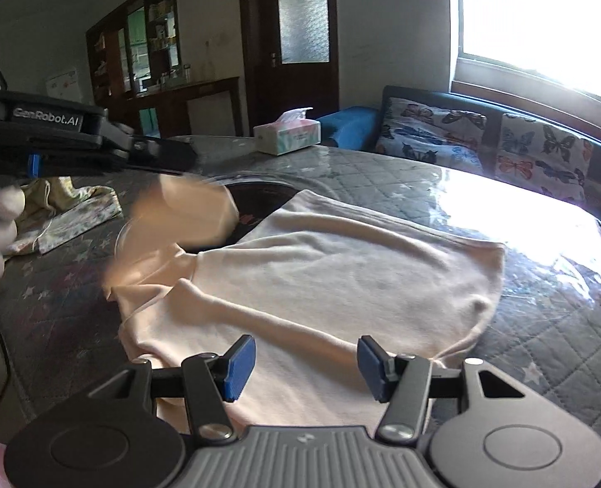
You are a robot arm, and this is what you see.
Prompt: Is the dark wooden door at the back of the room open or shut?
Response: It looks shut.

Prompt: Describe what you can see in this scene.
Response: A pale beige piece of fabric is spread on a dark, shiny quilted surface, with a black gripper with blue-lined fingertips in front of it and another black device reaching in from the left. A tissue box and a patterned cloth are also on the surface. Behind it are a blue sofa with butterfly-patterned cushions, a bright window, a wooden door and a mirror.

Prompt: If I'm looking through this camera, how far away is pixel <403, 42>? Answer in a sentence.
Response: Pixel <403, 42> sits about 1625 mm away.

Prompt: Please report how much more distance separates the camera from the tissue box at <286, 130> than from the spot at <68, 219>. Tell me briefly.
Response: Something like 147 mm.

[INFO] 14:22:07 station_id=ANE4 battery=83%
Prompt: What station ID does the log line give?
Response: The station ID is ANE4.

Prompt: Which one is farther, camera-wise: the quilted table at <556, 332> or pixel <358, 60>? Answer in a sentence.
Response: Pixel <358, 60> lies farther out.

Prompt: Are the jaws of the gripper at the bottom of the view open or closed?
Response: Open.

